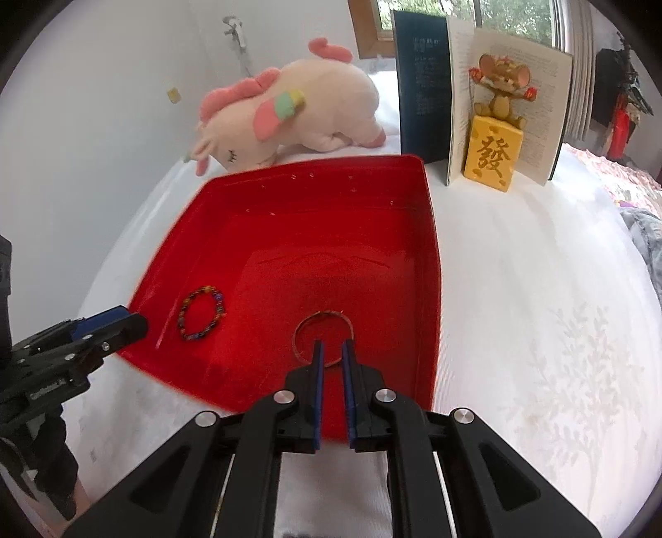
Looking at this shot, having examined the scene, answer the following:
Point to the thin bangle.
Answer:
(324,339)

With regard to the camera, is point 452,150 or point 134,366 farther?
point 452,150

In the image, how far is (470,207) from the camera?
0.25 meters

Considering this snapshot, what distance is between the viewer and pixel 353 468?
140 millimetres

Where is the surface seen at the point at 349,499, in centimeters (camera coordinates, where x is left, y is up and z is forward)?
(-1.4, -14.9, 12.6)

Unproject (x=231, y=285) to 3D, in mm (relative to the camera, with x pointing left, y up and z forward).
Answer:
(104, -3, 255)

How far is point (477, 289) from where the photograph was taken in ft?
0.63

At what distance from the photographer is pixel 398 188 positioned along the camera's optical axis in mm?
240

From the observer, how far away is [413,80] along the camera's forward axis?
204 mm

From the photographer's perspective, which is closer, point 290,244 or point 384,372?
point 384,372

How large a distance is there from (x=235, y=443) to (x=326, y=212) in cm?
25.8

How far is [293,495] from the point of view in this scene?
0.13 meters

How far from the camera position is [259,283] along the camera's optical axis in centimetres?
24.8

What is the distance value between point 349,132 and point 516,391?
38.0cm

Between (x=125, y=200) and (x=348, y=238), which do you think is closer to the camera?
(x=348, y=238)

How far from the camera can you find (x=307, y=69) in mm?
264

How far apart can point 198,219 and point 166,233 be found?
0.15m

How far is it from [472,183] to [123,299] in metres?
0.52
